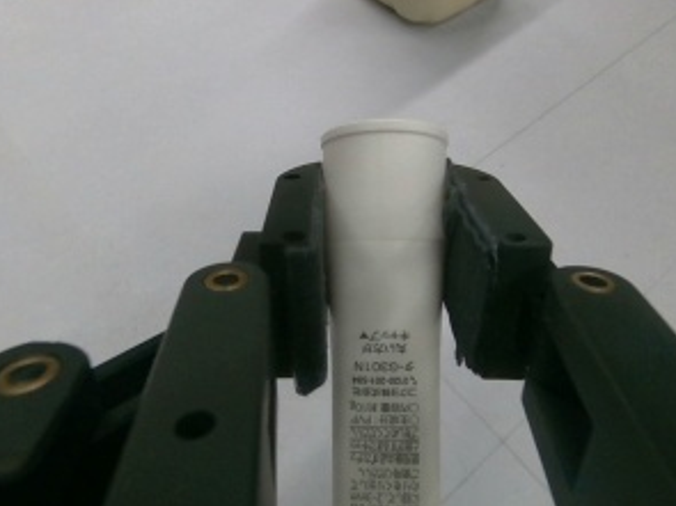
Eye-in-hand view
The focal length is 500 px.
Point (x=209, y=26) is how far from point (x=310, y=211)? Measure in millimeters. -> About 235 mm apart.
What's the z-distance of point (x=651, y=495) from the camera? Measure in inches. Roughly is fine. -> 2 in, roughly.
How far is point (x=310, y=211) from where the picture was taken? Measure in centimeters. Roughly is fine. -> Looks like 9 cm.
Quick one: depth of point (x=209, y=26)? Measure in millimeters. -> The camera is 283 mm from point (x=209, y=26).
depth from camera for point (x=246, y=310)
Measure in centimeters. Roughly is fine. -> Maybe 7 cm.
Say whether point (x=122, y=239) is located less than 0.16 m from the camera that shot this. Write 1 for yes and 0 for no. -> 0
